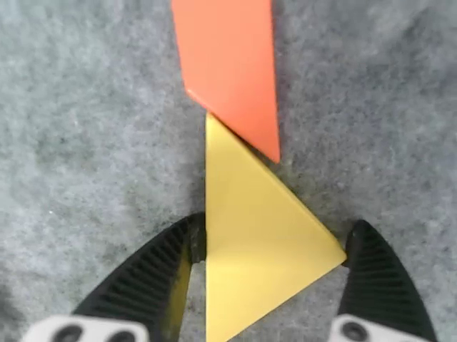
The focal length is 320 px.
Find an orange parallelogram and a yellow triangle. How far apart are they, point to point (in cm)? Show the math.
Orange parallelogram: at (224, 37), depth: about 8.4 cm
Yellow triangle: at (270, 247), depth: about 11.1 cm
Difference in the image plane: about 6.3 cm
Depth difference = 11.1 - 8.4 = 2.7 cm
Straight-line distance = sqrt(difference in the image plane^2 + depth difference^2) = sqrt(6.3^2 + 2.7^2) = 6.9 cm
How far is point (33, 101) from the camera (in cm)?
10.1
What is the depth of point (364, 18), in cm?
9.2
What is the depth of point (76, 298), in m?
0.13
